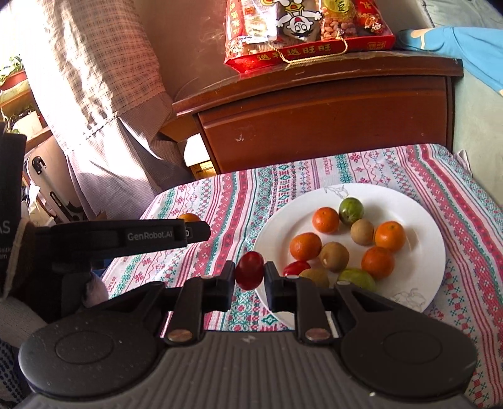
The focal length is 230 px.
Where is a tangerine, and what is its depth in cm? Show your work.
Location: (306, 244)
Opposite edges: (289, 246), (321, 246)
Size in the image = 321 - 289 = 32 px
Real size ~ 3.2 cm
Depth = focal length * real size / size in the image = 230 * 3.2 / 32 = 23.0 cm
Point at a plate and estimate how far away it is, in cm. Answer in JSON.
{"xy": [412, 284], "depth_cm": 16.0}
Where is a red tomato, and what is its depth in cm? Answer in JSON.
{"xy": [248, 273], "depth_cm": 13.1}
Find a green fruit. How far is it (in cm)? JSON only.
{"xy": [367, 280], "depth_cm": 16.5}
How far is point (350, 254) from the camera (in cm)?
21.7
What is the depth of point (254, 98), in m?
0.333
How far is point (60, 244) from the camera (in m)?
0.085
